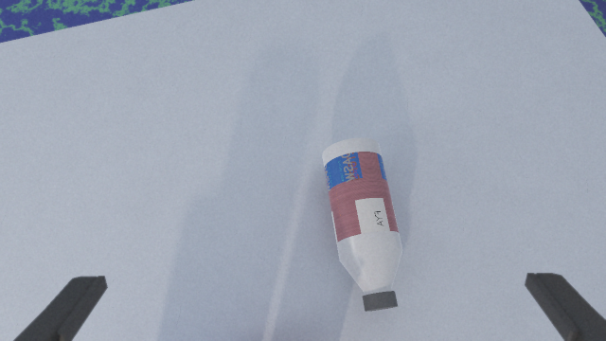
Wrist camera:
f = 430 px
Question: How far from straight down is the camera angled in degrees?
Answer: approximately 22 deg

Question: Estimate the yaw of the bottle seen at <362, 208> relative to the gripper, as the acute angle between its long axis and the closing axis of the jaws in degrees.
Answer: approximately 82 deg

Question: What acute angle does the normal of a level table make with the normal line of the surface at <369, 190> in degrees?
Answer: approximately 9 deg

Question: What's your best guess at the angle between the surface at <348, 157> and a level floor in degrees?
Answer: approximately 17 deg

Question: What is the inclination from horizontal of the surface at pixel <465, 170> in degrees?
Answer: approximately 0 deg

